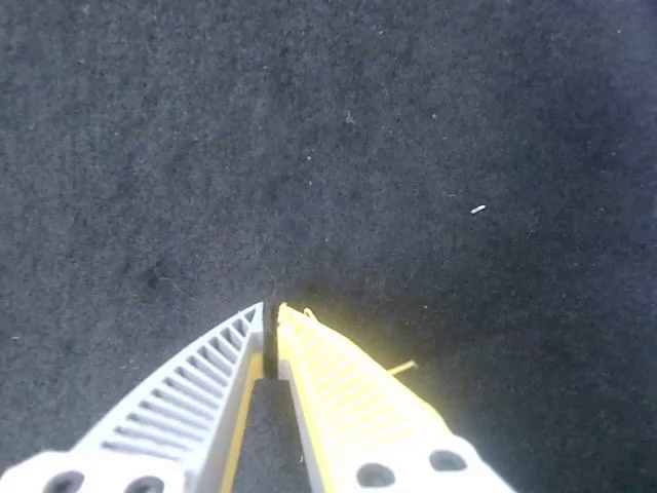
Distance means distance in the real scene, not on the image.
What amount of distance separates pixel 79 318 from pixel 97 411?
1.18 inches

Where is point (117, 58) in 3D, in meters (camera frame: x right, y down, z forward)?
(-0.069, -0.063, 0.163)

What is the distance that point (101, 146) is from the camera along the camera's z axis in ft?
0.523

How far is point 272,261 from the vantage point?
0.489 feet

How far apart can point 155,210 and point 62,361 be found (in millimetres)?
57

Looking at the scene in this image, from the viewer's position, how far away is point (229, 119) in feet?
0.512

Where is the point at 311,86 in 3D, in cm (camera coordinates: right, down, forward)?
(-0.2, -5.1, 15.5)

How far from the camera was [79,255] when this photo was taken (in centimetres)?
15.5

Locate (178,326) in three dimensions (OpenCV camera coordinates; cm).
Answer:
(-4.4, 2.7, 14.9)

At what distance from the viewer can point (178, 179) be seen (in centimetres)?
15.5

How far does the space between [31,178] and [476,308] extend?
0.153 meters

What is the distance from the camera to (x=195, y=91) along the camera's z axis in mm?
158

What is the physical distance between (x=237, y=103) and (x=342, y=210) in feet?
0.166

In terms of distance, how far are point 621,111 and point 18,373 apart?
8.23 inches

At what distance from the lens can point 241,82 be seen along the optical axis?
157 millimetres

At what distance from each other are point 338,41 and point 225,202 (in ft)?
0.215

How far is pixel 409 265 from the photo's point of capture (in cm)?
14.5

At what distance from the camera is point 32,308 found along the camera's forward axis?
154 millimetres
